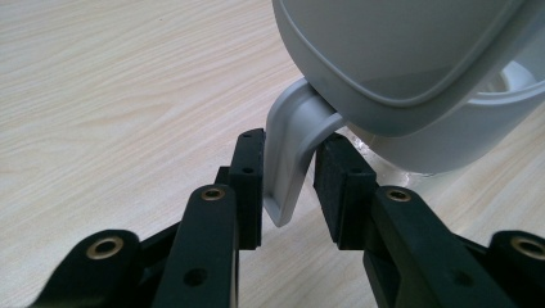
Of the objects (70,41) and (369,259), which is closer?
(369,259)

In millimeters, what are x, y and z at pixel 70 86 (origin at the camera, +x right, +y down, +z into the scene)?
(-164, -55, 224)

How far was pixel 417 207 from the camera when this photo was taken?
0.068 meters

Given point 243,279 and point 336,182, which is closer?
point 336,182

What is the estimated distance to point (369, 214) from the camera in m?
0.081

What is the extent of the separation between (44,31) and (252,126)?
0.783 feet

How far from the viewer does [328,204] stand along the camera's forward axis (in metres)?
0.092

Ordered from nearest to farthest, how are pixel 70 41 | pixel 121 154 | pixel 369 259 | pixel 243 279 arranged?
pixel 369 259, pixel 243 279, pixel 121 154, pixel 70 41

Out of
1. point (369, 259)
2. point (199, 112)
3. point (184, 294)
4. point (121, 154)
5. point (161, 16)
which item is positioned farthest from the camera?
point (161, 16)

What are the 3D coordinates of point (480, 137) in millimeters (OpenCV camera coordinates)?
(60, -5, 79)

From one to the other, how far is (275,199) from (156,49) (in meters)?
0.210

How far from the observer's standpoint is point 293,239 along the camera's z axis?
157 mm

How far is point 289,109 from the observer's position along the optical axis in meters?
0.089

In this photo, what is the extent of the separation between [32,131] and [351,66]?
0.753 ft

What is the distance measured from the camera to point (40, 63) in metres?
0.241

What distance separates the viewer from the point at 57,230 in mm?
155

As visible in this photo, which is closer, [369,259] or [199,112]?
[369,259]

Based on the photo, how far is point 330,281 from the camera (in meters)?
0.144

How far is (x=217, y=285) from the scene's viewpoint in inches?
1.90

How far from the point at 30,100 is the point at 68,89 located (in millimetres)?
27

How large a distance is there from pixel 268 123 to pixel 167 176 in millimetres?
109

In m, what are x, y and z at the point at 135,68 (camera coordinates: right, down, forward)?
(-0.119, -0.075, 0.241)

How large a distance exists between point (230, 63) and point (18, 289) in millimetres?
206
